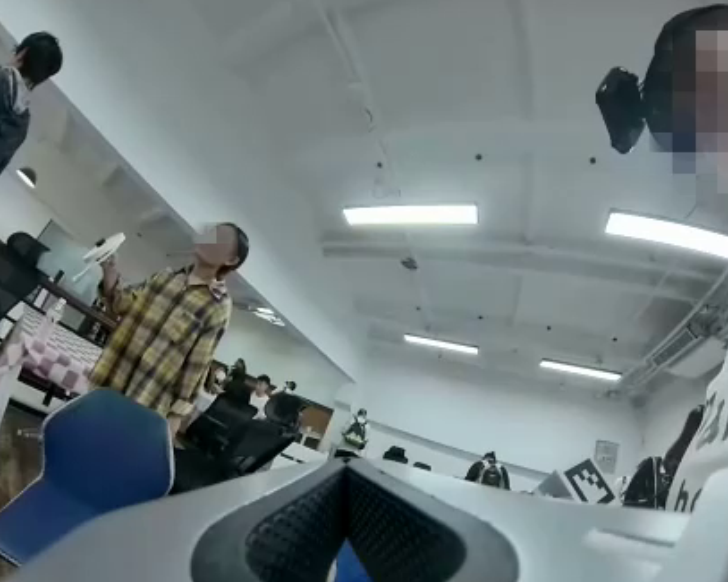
Farther one, the spot at (206,154) or the spot at (124,183)?
Answer:
The spot at (124,183) sits farther back.
Judging by depth only, is the spot at (483,156) nearer to the viewer than the spot at (460,391)? Yes or no?
Answer:
Yes.
Could you tell me how far apart the spot at (483,156) and the spot at (206,154) really are?
Answer:
Somewhere around 2.81 metres.
The spot at (201,205) is how far from the camera?
Answer:
Around 2.49 metres.
Estimate the real-world distance between the spot at (201,205) and the spot at (124,183).
Answer:
4.43 metres or so.
Would you say the spot at (340,119) sits under 5 metres away from the camera? Yes or no?
Answer:
Yes.
